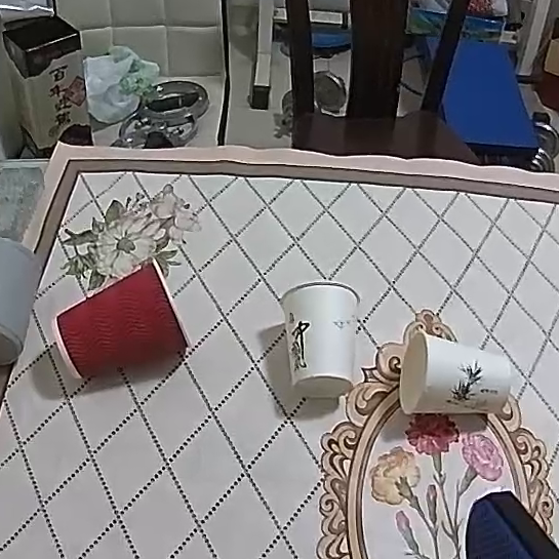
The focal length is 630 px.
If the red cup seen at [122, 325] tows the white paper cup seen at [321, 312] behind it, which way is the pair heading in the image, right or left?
left
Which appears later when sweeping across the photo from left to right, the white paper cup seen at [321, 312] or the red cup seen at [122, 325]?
the white paper cup
